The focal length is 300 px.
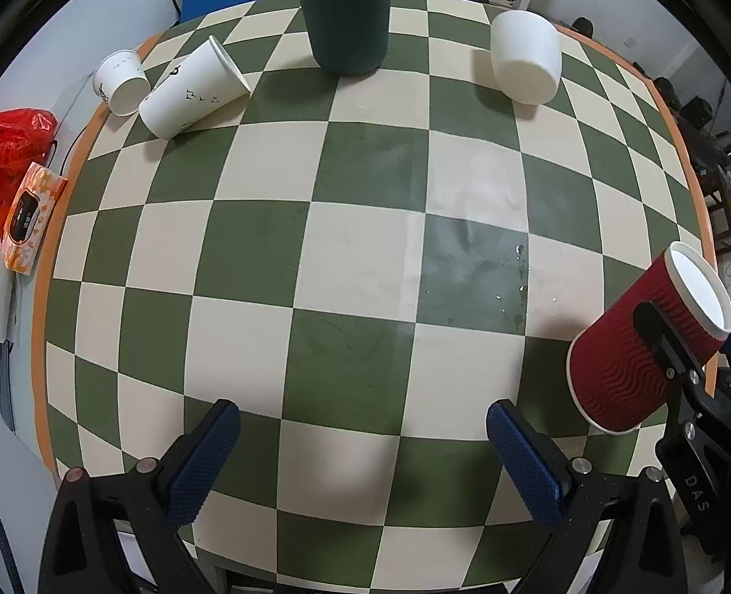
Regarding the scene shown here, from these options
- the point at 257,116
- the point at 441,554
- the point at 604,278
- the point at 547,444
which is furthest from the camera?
the point at 257,116

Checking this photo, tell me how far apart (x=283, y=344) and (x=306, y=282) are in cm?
4.4

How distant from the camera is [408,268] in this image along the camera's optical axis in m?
0.201

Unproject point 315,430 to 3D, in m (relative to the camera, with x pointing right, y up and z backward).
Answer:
(-0.034, -0.090, -0.188)

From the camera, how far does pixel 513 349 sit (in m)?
0.193

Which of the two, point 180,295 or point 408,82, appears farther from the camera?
point 408,82

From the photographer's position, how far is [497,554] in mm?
168

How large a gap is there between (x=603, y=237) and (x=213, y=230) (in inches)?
12.96

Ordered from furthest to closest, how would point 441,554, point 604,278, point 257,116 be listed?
point 257,116, point 604,278, point 441,554

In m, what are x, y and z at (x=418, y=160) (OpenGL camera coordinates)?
(0.040, 0.105, -0.212)

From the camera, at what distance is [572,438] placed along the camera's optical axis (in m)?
0.182

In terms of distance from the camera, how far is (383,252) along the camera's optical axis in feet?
0.667

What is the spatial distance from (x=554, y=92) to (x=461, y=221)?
16.4 centimetres

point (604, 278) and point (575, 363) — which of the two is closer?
point (575, 363)

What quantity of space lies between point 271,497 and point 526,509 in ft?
0.672

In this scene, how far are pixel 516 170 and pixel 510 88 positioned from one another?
0.278ft

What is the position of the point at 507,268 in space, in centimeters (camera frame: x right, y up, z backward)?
(10.2, 2.1, -20.0)

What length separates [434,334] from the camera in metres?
0.195

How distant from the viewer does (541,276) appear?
19.9 centimetres

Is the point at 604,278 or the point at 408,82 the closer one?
the point at 604,278

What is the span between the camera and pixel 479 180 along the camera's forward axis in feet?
0.687

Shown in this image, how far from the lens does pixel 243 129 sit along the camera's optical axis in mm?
221

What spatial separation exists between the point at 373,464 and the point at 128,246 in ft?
0.910
